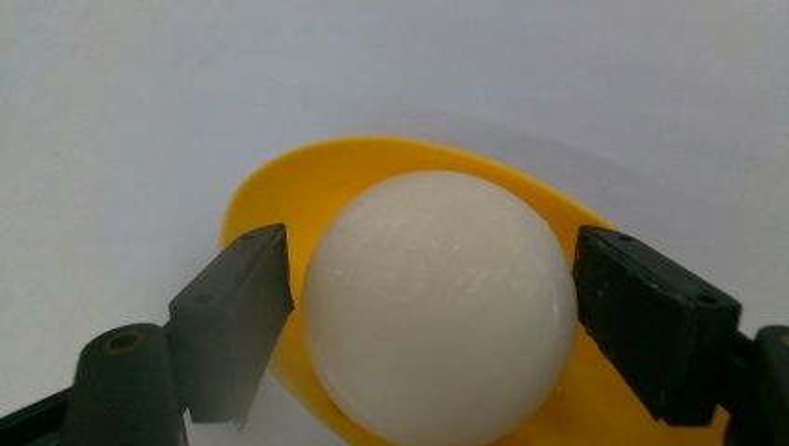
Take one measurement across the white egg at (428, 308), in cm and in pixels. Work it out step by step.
Actual span ≈ 5.4 cm
Endpoints: (302, 308), (575, 308)
Span in the image = 575 − 302 = 273 px
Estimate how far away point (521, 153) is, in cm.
15.9
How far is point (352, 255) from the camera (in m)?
0.077
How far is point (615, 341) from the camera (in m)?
0.079
